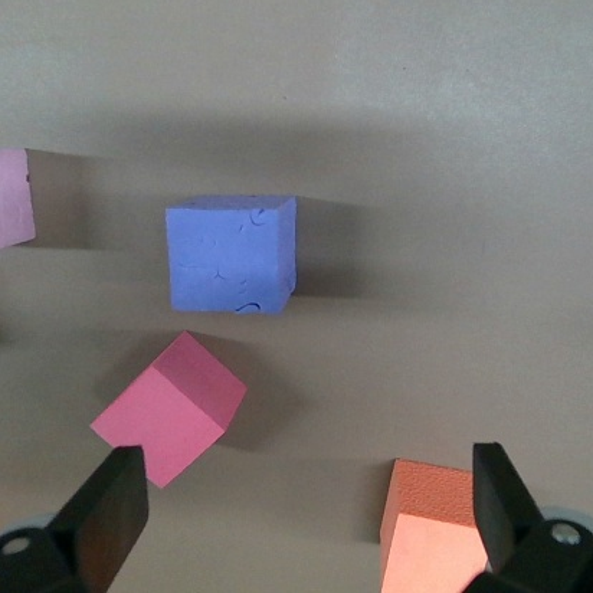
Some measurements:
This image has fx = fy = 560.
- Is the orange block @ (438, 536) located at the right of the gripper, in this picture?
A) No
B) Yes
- B)
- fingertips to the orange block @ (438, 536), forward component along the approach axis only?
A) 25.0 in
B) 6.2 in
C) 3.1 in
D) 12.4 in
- B)
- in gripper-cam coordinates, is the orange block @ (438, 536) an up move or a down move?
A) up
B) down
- B)
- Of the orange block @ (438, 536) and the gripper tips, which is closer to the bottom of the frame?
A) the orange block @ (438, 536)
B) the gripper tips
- A)
